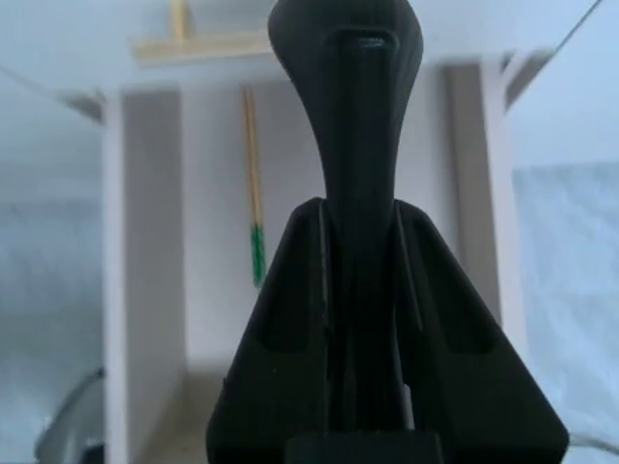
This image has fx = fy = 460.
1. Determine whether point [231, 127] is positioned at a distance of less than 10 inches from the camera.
No
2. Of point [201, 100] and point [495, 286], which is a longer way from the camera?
Point [201, 100]
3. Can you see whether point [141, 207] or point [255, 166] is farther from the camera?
Point [255, 166]
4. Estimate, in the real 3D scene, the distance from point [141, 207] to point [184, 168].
Approximately 4.2 inches
